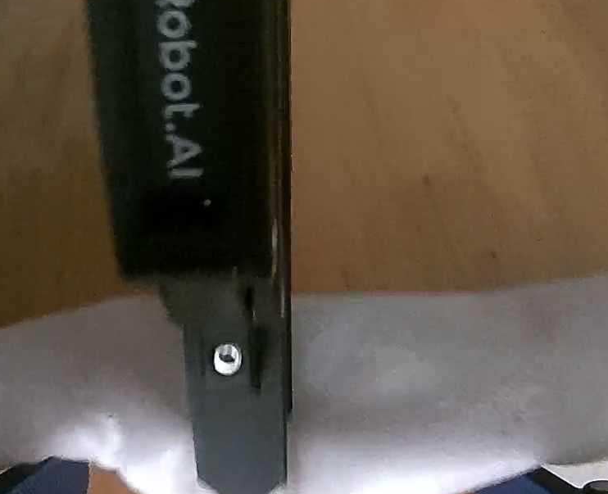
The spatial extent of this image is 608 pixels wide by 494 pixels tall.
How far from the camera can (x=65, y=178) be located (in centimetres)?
17.9

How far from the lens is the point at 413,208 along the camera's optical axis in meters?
0.17

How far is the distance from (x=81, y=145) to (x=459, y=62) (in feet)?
0.43

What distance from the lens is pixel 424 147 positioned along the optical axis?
0.604 ft

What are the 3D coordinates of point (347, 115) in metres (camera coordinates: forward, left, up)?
(0.191, -0.014, 0.042)

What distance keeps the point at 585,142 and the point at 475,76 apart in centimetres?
4.4

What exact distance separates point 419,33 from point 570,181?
0.08 m

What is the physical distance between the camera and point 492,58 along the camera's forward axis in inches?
8.03

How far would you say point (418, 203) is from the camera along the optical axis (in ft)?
0.57

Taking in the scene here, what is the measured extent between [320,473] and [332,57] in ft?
0.46

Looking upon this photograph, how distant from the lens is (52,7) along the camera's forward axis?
0.23 m

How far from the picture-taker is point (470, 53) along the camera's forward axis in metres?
0.21

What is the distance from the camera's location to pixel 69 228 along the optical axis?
16.9 cm

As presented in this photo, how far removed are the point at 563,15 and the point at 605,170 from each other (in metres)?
0.08

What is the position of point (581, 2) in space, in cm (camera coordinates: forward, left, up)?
(22.3, -11.6, 10.6)

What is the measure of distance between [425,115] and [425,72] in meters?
0.02

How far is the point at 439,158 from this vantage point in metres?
0.18

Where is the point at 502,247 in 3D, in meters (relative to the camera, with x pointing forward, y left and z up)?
(0.166, -0.056, 0.001)
